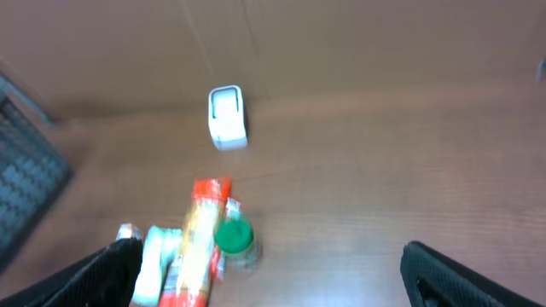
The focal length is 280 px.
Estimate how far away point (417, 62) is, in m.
0.668
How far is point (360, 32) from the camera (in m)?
0.629
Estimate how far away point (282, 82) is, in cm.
76.0
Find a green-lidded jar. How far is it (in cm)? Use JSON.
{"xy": [234, 238], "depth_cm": 45.5}
